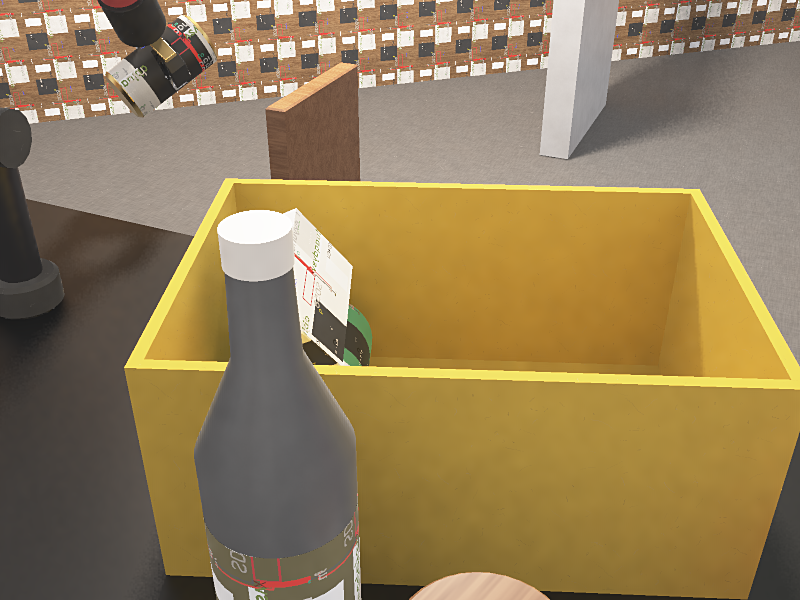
the spot at (454,401) / the can near (147,74) distance	70.0 centimeters
distance between the spot at (542,353) and the bottle near (274,439)	43.8 centimeters
farther target (the can near (147,74), the bottle near (274,439))	the can
